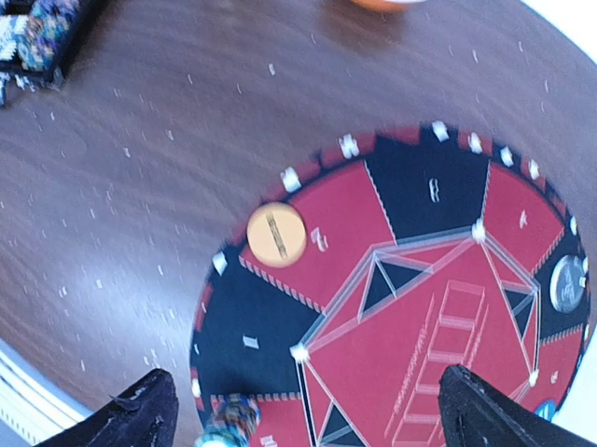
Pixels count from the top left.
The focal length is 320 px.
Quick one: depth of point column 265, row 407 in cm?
The camera is 26.8 centimetres from point column 265, row 407.

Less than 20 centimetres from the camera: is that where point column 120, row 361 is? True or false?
False

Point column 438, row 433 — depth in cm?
That's 27.4 centimetres.

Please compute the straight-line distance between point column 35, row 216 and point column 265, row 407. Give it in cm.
About 31.5 centimetres.

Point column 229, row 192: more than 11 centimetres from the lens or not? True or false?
True

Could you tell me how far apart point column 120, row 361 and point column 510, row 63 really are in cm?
Just about 54.6 centimetres.

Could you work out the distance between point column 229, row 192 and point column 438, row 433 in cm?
Roughly 33.8 centimetres.

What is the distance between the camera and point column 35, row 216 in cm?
Roughly 26.2 centimetres.

